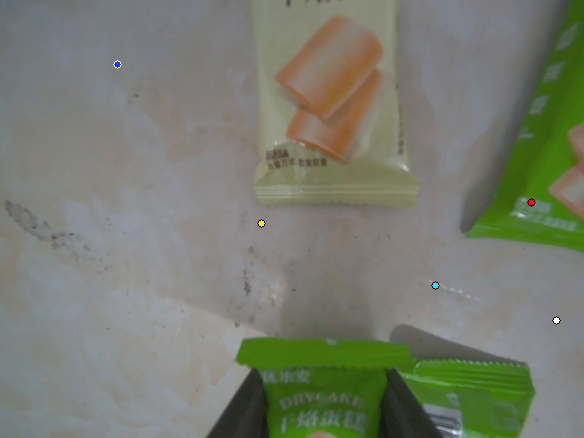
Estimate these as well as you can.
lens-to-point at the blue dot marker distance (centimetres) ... 9.3
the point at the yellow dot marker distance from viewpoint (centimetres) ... 9.6
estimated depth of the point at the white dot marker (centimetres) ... 8.2
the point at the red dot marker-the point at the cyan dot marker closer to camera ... point at the red dot marker
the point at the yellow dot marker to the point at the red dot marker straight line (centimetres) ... 8.8
